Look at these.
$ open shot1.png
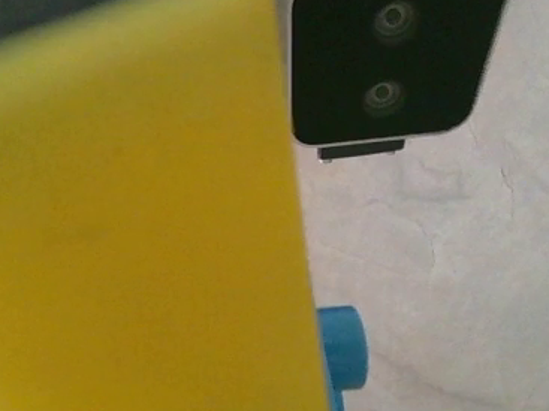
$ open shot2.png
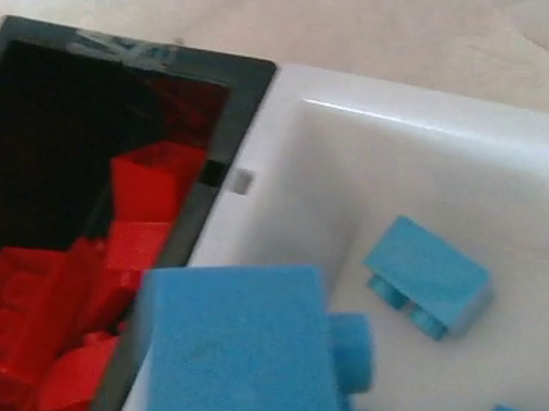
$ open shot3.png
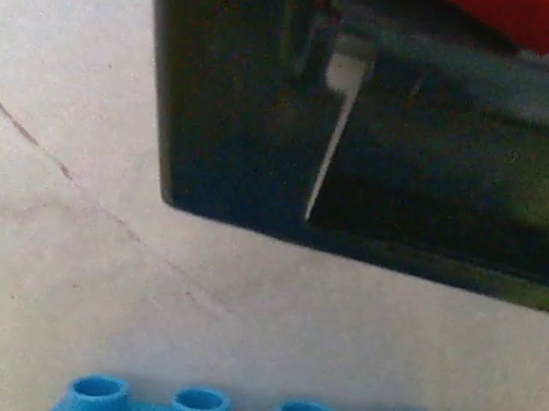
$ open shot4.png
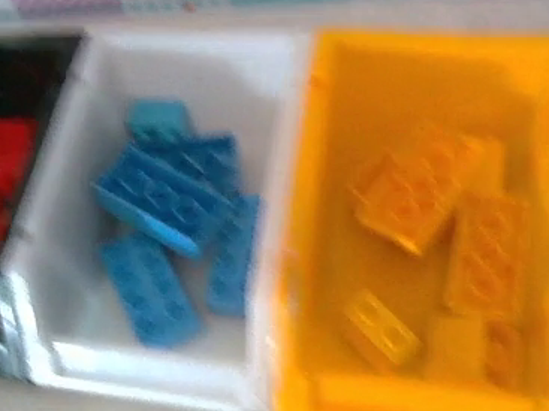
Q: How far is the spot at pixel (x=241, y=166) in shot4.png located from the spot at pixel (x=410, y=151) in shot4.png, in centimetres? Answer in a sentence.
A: I'd say 10 centimetres.
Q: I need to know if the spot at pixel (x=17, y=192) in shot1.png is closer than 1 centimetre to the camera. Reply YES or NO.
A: NO
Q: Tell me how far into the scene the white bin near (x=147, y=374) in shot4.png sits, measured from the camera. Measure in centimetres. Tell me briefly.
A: 26 centimetres from the camera.
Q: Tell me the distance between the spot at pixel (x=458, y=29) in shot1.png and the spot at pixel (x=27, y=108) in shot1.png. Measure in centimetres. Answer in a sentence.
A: I get 11 centimetres.
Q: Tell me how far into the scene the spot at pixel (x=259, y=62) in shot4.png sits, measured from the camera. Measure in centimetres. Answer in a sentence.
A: I'd say 30 centimetres.
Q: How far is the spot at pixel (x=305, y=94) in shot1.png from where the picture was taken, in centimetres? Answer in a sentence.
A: I'd estimate 13 centimetres.
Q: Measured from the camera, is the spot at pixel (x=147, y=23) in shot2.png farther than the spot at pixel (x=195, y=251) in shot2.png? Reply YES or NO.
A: YES
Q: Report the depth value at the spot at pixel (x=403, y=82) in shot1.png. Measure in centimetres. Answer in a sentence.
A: The depth is 13 centimetres.
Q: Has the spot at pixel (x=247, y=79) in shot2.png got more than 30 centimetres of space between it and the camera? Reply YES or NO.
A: NO
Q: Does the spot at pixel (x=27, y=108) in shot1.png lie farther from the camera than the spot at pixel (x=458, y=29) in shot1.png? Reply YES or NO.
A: NO
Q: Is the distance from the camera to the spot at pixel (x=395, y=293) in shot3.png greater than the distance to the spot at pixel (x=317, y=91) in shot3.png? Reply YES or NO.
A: YES
